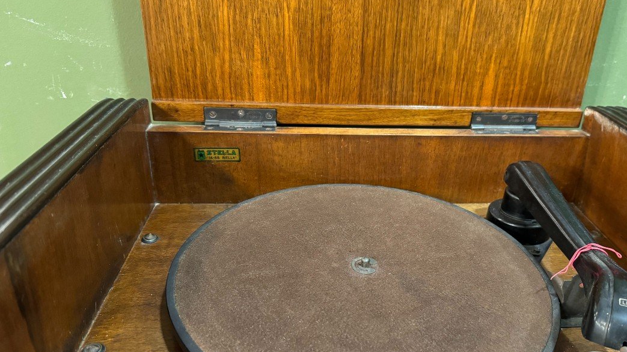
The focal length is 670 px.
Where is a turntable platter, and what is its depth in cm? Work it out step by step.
Pixel: (363, 309)
Endpoints: (166, 289), (556, 332)
Span in the image = √((556 − 166)² + (332 − 289)²) = 392 px
Actual span ≈ 29.0 cm
Depth = focal length × actual span ÷ span in the image = 670 × 29.0 ÷ 392 = 49.6 cm
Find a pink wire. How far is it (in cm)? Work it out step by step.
Pixel: (584, 250)
Endpoints: (551, 276), (610, 247)
Span in the image = √((610 − 551)² + (276 − 247)²) = 66 px
Actual span ≈ 5.0 cm
Depth = focal length × actual span ÷ span in the image = 670 × 5.0 ÷ 66 = 50.8 cm
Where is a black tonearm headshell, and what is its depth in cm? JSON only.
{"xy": [594, 268], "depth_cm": 48.6}
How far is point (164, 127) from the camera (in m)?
0.667
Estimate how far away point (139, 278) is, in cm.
56.5
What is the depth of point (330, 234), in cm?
58.3
